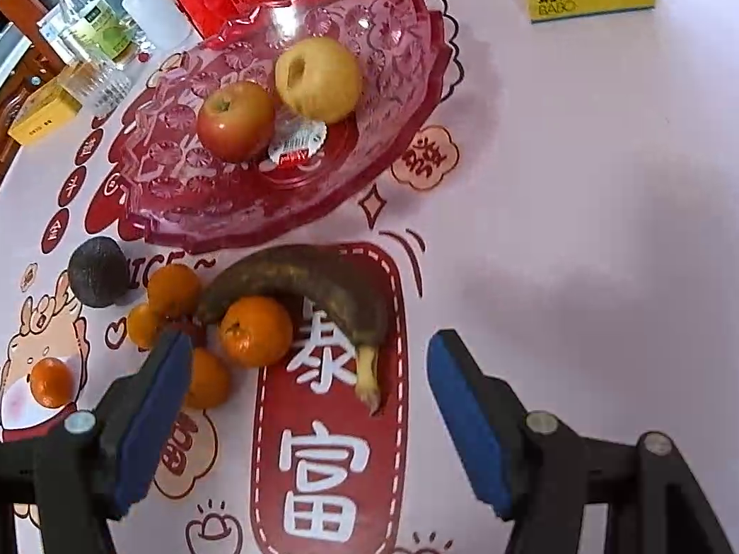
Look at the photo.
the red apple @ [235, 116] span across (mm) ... 65
